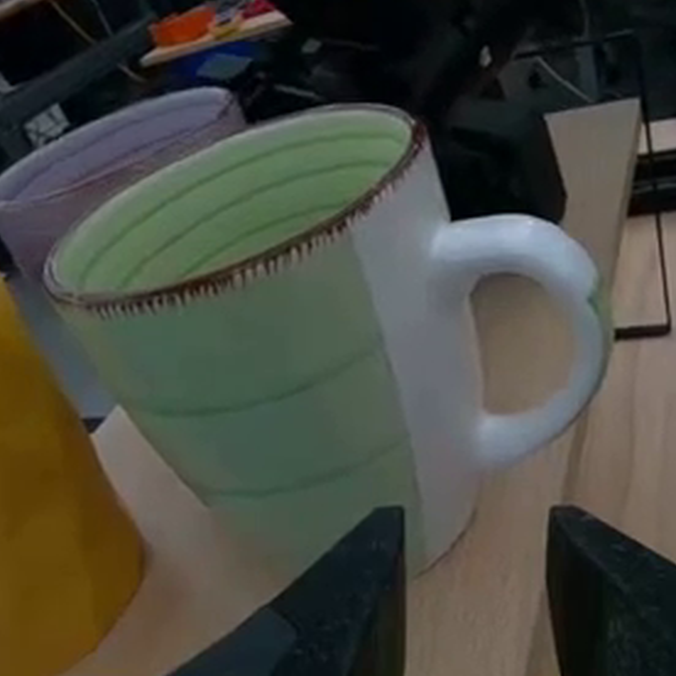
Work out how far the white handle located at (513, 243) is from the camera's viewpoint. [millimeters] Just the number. 159
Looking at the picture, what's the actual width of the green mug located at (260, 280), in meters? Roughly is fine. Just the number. 0.10
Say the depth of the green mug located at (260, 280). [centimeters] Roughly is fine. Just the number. 14
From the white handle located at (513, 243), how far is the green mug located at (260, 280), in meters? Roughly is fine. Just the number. 0.05
